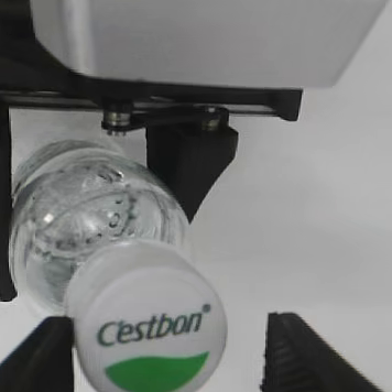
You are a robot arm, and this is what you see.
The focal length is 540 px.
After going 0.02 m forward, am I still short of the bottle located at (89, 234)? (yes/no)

Yes

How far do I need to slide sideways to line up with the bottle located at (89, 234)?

2.3 cm left

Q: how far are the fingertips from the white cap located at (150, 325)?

2.2 cm

